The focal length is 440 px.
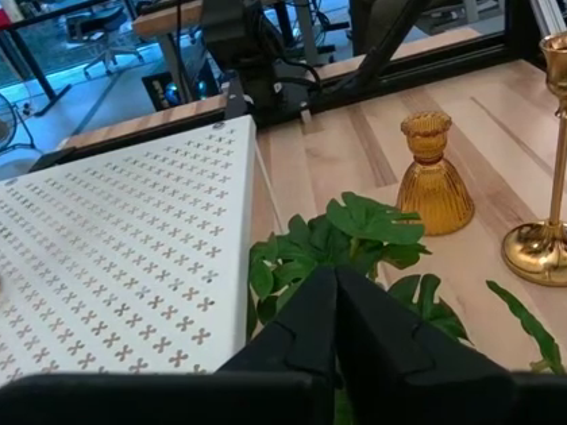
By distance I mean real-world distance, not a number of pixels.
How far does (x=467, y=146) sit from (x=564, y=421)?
50.4cm

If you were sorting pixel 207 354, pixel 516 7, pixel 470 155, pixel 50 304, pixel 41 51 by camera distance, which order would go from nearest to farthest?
pixel 207 354 → pixel 50 304 → pixel 470 155 → pixel 516 7 → pixel 41 51

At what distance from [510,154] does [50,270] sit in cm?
43.9

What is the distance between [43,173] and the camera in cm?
35.8

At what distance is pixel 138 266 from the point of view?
8.82 inches

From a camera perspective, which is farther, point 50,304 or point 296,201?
point 296,201

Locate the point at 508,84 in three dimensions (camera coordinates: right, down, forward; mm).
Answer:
(309, -176, 590)

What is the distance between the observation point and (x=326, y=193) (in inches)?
19.52

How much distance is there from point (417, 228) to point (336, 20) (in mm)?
3337

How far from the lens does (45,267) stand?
0.812 feet

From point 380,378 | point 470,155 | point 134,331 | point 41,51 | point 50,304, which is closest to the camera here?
point 380,378

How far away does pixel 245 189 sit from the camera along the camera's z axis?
10.19 inches

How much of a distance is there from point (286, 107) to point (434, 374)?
0.63 meters

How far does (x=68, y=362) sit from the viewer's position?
0.18 m

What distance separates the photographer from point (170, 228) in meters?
0.24

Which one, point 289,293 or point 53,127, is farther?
point 53,127

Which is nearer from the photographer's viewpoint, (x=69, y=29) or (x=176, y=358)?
(x=176, y=358)

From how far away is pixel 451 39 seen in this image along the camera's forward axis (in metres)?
0.77

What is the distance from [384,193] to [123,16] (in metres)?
5.14

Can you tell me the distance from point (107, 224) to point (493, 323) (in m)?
0.27

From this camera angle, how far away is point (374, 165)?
51.6cm

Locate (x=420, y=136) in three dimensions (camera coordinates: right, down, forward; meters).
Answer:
(0.116, -0.064, 0.365)

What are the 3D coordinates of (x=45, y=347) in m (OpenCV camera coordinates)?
(-0.105, 0.060, 0.194)
